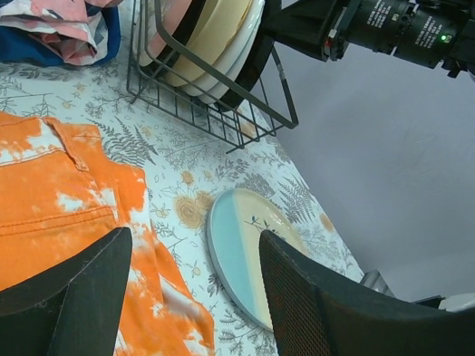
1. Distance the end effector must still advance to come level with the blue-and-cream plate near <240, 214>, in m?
around 0.215 m
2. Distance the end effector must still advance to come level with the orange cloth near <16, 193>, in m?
around 0.086 m
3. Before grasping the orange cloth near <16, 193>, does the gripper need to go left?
yes
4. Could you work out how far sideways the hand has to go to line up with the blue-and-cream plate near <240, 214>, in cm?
right by 6.2 cm
